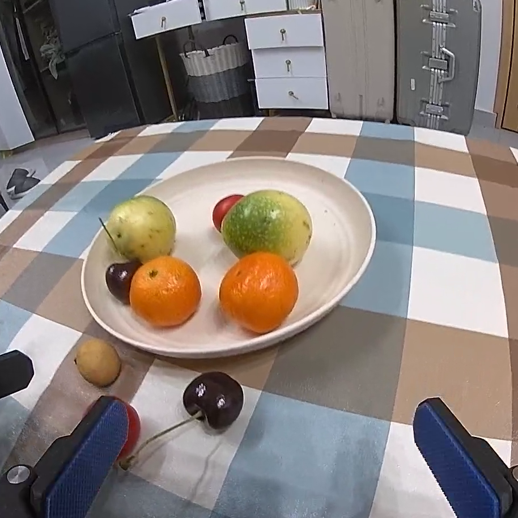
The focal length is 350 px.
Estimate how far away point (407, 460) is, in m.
0.16
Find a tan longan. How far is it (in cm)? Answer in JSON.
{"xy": [97, 361], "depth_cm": 19.8}
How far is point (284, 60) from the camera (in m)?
1.50
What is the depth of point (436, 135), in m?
0.42
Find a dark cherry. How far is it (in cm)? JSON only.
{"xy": [212, 399], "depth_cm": 17.6}
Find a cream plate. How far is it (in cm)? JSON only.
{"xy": [340, 208], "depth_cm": 28.8}
